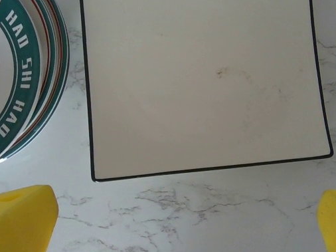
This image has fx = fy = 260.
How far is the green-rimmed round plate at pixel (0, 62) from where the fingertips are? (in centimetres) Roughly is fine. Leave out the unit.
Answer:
21
